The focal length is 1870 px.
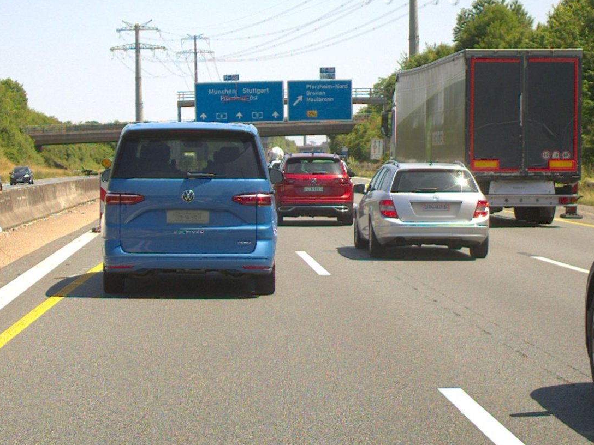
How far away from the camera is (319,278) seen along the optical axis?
23.0 m

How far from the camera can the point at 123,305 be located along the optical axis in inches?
747

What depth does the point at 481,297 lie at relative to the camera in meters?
20.4

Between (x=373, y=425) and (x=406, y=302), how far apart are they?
355 inches

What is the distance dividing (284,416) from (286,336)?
188 inches

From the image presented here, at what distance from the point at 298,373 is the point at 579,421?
280 cm

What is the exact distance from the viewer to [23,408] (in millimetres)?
11180

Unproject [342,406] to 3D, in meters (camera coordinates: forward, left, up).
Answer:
(11.58, -0.27, -1.12)

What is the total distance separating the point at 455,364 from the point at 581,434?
11.1 feet

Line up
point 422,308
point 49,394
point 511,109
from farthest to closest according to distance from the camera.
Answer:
point 511,109
point 422,308
point 49,394

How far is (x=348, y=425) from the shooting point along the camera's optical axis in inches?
423

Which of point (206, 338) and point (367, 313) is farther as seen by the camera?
point (367, 313)

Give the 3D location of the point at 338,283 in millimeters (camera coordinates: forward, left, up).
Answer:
(22336, -497, -725)

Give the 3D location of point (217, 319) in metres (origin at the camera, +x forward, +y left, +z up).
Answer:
(17.25, 0.74, -0.89)

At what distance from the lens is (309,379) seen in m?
12.7

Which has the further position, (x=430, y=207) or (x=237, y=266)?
(x=430, y=207)

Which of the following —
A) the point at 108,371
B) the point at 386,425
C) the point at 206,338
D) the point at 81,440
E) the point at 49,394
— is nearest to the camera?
the point at 81,440

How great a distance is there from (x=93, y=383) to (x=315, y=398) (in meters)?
1.60

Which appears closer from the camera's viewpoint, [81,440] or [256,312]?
[81,440]

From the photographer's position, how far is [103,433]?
1015cm

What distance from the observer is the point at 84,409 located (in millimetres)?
11303

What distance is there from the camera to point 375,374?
1301cm

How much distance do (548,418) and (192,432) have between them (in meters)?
2.14
